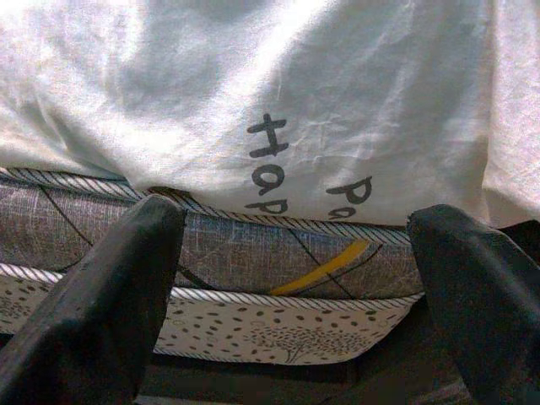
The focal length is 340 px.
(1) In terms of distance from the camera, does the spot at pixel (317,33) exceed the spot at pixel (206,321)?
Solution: no
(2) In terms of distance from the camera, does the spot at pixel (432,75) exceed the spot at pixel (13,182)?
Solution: no
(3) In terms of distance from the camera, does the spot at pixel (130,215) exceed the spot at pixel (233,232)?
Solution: no
